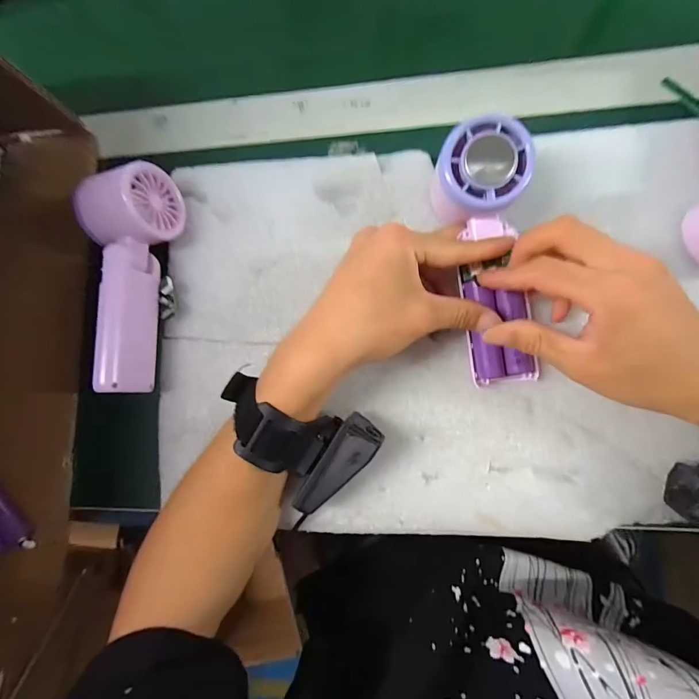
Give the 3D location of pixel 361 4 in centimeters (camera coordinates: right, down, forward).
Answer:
(1.8, -52.2, 58.5)

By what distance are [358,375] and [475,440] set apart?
9.3cm

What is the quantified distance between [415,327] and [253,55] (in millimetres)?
469

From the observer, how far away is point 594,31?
0.63 metres

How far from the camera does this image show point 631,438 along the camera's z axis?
25.7 centimetres

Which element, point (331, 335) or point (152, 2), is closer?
point (331, 335)

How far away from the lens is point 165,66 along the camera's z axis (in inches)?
16.13

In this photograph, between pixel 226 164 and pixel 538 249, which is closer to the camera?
pixel 538 249

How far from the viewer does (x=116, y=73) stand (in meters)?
0.38

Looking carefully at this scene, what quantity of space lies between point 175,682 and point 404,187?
0.34 metres

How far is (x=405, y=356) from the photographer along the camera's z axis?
0.922 ft

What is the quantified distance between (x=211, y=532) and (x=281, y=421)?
8.0cm

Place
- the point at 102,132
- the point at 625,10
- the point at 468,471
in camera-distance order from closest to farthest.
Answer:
the point at 468,471 < the point at 102,132 < the point at 625,10

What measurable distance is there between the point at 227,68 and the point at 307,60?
14.7 centimetres

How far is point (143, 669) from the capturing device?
8.17 inches

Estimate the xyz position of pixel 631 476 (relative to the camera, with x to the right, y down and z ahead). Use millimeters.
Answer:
(186, 84, 254)

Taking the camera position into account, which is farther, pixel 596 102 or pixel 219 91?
pixel 219 91

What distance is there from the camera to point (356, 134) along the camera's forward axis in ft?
1.03

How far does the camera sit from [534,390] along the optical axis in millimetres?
268

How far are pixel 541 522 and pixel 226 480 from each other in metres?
0.21

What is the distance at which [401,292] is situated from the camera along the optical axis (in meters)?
0.23

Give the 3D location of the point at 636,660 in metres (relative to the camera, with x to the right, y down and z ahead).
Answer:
(0.155, 0.168, 0.208)

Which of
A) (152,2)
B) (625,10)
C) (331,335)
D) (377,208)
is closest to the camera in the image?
(331,335)
